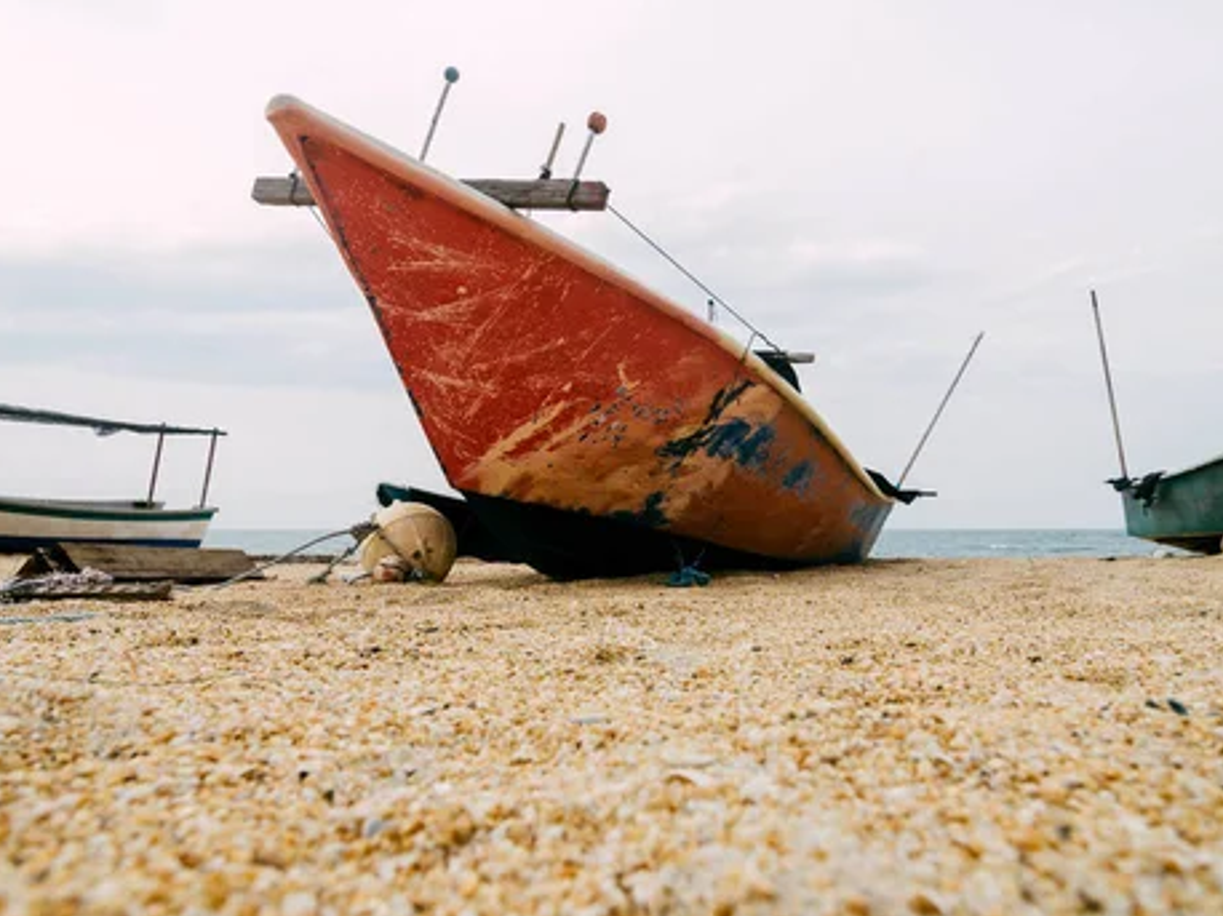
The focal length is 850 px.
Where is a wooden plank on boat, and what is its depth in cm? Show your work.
Location: (484, 185)
Edge pixels: (252, 190), (610, 193)
Size in the image = √((610 - 252)² + (193 - 190)²) = 358 px
Real size ≈ 135.6 cm
Depth = focal length × real size / size in the image = 850 × 135.6 / 358 = 322.0 cm
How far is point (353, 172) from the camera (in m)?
2.748
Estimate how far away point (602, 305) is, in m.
3.036
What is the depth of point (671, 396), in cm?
324.1
